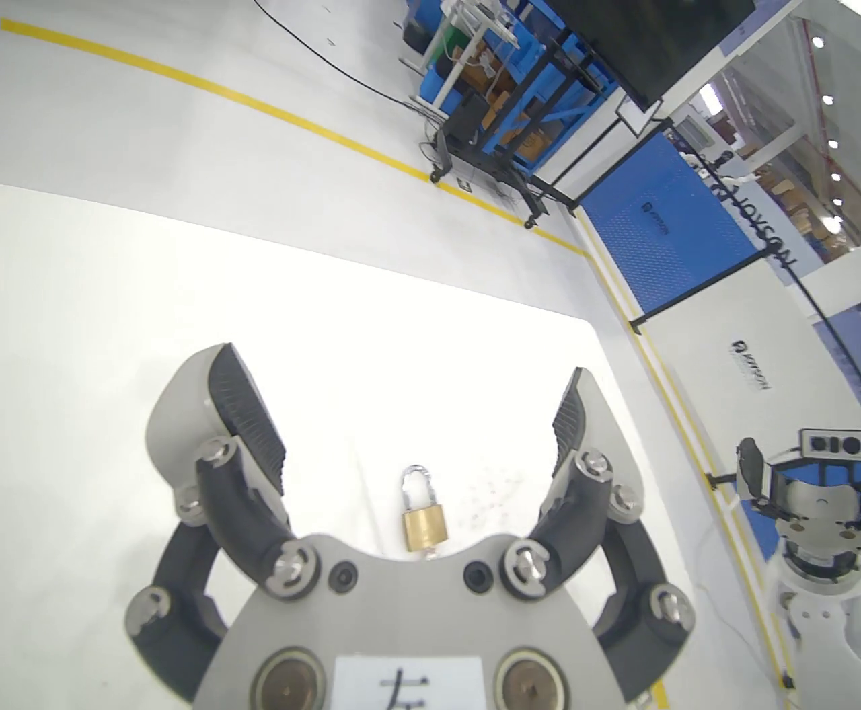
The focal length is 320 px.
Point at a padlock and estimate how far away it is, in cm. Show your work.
Pixel: (426, 531)
Edge pixels: (414, 464), (428, 549)
Size in pixels = sqrt((428 - 414)^2 + (549 - 464)^2) = 86 px
True size: about 8.0 cm
Depth = focal length * true size / size in pixels = 320 * 8.0 / 86 = 29.8 cm
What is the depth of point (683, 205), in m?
2.616
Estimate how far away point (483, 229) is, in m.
2.165
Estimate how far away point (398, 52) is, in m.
2.831
